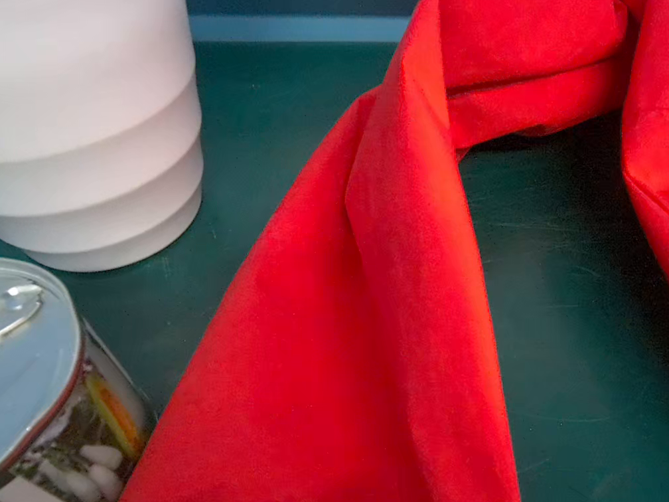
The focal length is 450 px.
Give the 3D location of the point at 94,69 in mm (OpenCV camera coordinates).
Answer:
(-74, -52, 159)

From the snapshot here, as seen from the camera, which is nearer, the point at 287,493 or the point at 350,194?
the point at 287,493

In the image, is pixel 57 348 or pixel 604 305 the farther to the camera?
pixel 604 305

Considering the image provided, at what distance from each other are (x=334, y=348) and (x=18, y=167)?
123mm

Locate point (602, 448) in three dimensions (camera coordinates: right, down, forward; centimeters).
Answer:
(10.5, 7.2, 15.5)

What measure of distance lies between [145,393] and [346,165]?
0.12 meters

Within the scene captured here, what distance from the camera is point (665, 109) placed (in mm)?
195

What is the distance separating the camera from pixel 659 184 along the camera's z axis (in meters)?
0.20

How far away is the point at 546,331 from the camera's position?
19.3cm

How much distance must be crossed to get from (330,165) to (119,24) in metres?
0.08

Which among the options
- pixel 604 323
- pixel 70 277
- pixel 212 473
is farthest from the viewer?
pixel 70 277

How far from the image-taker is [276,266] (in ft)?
0.59

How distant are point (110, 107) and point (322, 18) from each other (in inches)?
9.59

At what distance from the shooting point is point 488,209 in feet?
0.80

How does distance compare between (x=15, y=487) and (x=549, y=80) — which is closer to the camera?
(x=15, y=487)

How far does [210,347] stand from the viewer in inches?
6.47

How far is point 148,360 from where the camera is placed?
191 mm

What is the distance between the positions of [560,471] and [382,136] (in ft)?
0.44

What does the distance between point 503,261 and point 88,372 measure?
18.0 centimetres

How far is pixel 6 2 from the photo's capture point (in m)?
0.14

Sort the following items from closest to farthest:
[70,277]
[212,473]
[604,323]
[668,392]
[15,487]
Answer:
1. [15,487]
2. [212,473]
3. [668,392]
4. [604,323]
5. [70,277]

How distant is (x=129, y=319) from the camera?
20.4cm

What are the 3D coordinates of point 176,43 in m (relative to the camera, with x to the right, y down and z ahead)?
(-0.058, -0.071, 0.186)
